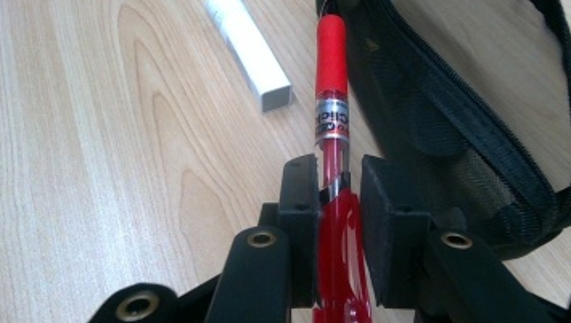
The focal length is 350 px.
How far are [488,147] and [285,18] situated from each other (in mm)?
186

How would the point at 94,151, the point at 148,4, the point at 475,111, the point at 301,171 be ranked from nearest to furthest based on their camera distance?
the point at 301,171 → the point at 475,111 → the point at 94,151 → the point at 148,4

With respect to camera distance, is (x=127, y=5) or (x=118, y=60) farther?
(x=127, y=5)

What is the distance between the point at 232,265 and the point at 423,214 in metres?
0.041

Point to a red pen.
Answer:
(332, 66)

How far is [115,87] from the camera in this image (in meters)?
0.217

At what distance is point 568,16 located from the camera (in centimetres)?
27.3

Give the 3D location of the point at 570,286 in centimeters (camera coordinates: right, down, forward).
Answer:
(14.0, 6.2, 16.2)

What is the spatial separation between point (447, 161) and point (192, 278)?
0.397ft

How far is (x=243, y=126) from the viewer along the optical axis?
205mm

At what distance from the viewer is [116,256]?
0.164 meters

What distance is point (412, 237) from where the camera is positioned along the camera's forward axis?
75 mm

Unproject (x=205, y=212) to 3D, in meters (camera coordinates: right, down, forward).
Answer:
(-0.040, 0.026, 0.177)

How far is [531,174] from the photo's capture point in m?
0.110

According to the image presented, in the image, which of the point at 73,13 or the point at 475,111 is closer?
the point at 475,111

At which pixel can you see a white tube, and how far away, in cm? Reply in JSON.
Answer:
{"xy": [250, 45], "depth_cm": 21.0}

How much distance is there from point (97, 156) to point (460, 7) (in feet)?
0.920

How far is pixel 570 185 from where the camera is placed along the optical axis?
0.120m

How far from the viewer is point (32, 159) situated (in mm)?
189

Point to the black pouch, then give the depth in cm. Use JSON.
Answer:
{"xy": [478, 114], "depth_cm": 11.7}
